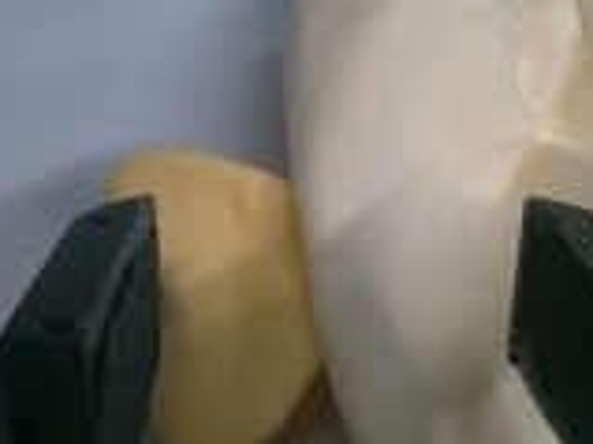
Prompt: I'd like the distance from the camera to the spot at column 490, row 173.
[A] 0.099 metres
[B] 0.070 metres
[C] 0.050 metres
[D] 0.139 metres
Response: D

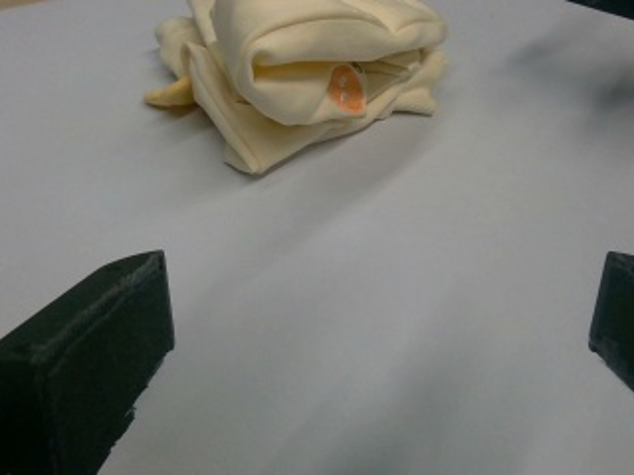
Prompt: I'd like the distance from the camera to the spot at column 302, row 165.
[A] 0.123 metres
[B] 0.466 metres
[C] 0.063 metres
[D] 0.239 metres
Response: D

